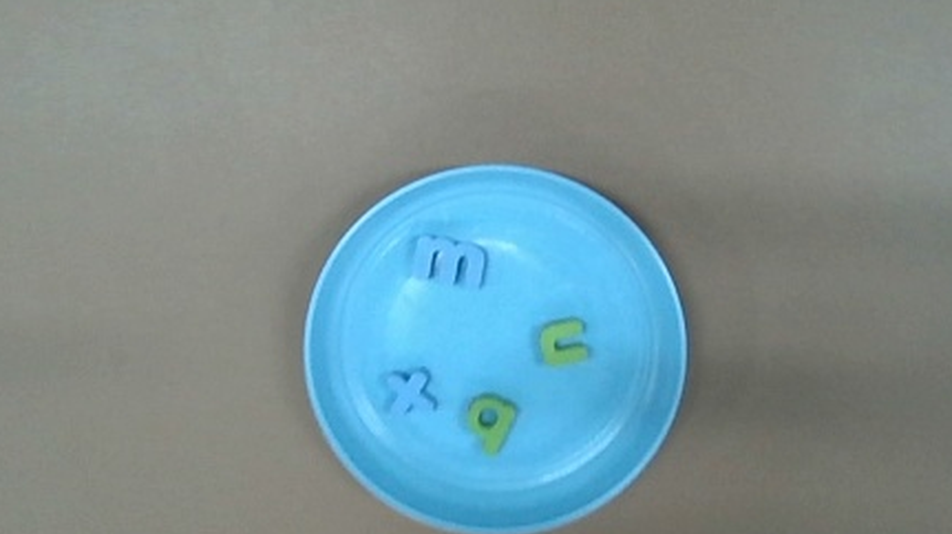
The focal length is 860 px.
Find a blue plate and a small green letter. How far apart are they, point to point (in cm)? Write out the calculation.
Blue plate: pixel (498, 338), depth ≈ 47.0 cm
Small green letter: pixel (493, 413), depth ≈ 47.8 cm
Difference across the image ≈ 4.2 cm
Depth difference = 47.8 - 47.0 = 0.8 cm
Total distance = sqrt(difference across the image^2 + depth difference^2) = sqrt(4.2^2 + 0.8^2) = 4.3 cm
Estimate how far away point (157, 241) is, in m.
0.467
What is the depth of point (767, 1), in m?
0.436
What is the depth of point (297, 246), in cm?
46.6
